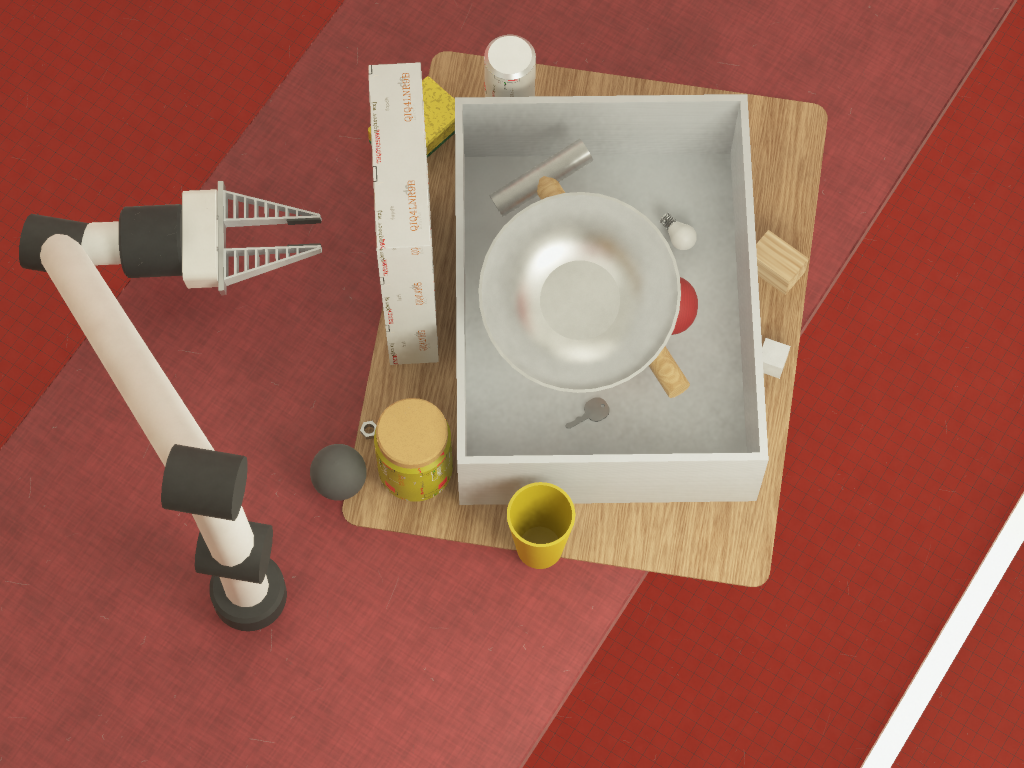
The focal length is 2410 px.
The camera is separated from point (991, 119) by 11.3 feet.
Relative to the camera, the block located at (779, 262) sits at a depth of 8.2 feet.
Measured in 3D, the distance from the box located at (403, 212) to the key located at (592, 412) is 1.1 feet.
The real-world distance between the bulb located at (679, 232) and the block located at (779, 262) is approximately 0.4 feet.
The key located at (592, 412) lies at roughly 8.1 feet from the camera.
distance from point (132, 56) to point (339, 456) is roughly 4.2 feet
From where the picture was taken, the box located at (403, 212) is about 7.3 feet away.
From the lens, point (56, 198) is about 11.2 feet away.
